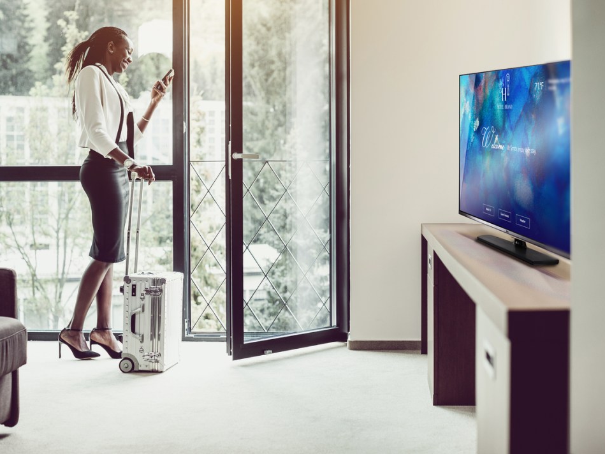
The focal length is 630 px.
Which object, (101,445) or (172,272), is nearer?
(101,445)

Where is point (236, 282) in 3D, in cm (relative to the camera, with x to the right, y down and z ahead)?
(-32, 27, 305)

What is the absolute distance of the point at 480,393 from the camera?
1.47 m

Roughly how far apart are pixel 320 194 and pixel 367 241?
14.6 inches

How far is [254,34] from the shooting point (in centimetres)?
317

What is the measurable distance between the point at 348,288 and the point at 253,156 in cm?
88

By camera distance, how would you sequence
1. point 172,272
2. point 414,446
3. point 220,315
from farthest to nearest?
1. point 220,315
2. point 172,272
3. point 414,446

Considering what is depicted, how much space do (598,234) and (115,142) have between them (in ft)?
8.22

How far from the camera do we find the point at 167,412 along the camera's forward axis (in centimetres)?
239

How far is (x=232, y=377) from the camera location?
2841 millimetres

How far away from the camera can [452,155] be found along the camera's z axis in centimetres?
325

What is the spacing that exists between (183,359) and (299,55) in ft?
5.53

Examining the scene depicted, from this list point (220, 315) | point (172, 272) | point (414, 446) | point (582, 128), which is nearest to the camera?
point (582, 128)

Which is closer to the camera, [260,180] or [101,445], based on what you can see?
[101,445]

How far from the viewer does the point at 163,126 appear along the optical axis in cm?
353

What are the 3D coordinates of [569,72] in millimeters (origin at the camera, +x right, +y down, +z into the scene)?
(676, -391, 1587)

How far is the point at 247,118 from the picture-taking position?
10.3 ft

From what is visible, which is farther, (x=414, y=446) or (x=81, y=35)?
(x=81, y=35)

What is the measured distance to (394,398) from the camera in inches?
99.4

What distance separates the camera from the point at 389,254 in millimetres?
3307

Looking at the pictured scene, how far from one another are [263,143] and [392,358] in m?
1.26

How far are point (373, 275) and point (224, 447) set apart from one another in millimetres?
1481

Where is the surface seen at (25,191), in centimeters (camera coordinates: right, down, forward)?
(-156, -20, 354)
